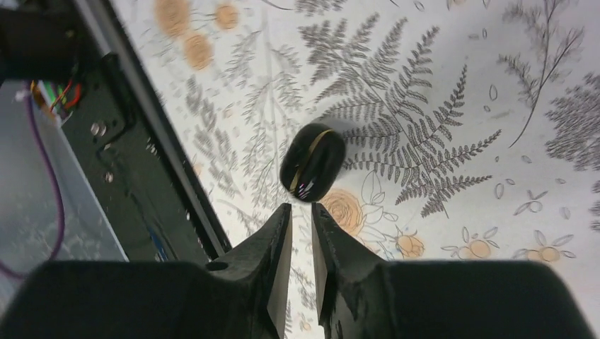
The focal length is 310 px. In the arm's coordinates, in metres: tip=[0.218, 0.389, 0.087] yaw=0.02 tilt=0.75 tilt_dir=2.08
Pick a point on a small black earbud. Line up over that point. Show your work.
Small black earbud: at (315, 155)
Spot straight below the gripper: (349, 173)
Offset right in the image ≈ -0.012 m
Offset up in the image ≈ 0.017 m
Image right, in the arm's axes = (cos(yaw), sin(yaw)) = (cos(0.02), sin(0.02)) = (1.000, 0.020)
Image up, in the arm's axes = (-sin(yaw), cos(yaw)) = (-0.020, 1.000)
Move = offset right * image right + offset up * image up = -0.012 * (1.000, 0.020) + 0.017 * (-0.020, 1.000) = (-0.012, 0.017) m
New position = tip + move = (0.218, 0.389) + (-0.012, 0.017) = (0.206, 0.406) m
Distance to move = sqrt((-0.012)^2 + 0.017^2) = 0.021 m
Already lined up (within 0.02 m)? 0.021 >= 0.02, so no
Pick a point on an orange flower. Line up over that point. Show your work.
Orange flower: at (169, 26)
Spot straight below the gripper: (349, 173)
Offset right in the image ≈ -0.159 m
Offset up in the image ≈ 0.115 m
Image right, in the arm's axes = (cos(yaw), sin(yaw)) = (cos(0.02), sin(0.02)) = (1.000, 0.020)
Image up, in the arm's axes = (-sin(yaw), cos(yaw)) = (-0.020, 1.000)
Move = offset right * image right + offset up * image up = -0.159 * (1.000, 0.020) + 0.115 * (-0.020, 1.000) = (-0.161, 0.112) m
New position = tip + move = (0.218, 0.389) + (-0.161, 0.112) = (0.057, 0.501) m
Distance to move = sqrt((-0.161)^2 + 0.112^2) = 0.196 m
Already lined up (within 0.02 m)? 0.196 >= 0.02, so no
